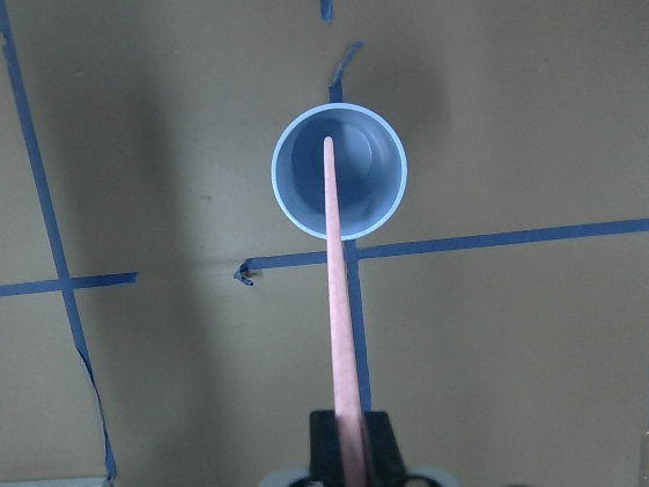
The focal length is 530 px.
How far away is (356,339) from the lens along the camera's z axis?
448 mm

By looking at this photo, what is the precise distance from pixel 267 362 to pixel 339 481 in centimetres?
34.7

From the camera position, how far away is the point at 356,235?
31.9 centimetres

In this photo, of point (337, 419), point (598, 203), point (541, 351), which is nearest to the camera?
point (337, 419)

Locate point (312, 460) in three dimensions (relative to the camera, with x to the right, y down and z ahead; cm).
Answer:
(-0.3, 5.2, 12.8)

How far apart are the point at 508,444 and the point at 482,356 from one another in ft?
0.292

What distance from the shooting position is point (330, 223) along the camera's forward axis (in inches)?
9.84

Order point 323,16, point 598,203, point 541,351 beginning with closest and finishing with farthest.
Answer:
point 323,16 → point 598,203 → point 541,351

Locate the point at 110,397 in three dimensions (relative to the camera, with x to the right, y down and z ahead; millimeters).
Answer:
(-191, 137, 471)

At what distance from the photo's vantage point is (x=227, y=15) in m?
0.386

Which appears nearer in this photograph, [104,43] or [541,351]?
[104,43]

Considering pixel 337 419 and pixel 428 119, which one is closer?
pixel 337 419

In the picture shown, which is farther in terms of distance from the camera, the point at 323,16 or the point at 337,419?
the point at 323,16

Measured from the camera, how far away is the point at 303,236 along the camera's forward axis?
427 millimetres

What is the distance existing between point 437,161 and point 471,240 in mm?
68

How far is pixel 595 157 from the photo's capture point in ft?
1.324

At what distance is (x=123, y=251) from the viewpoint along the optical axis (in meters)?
0.435

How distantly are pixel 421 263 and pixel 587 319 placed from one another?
5.63 inches

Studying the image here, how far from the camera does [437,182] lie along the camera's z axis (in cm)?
41.2

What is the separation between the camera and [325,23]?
1.265 feet

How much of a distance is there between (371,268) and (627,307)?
0.680ft

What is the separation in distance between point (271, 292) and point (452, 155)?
180 mm

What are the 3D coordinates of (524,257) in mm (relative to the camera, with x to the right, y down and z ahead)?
(158, 11, 425)
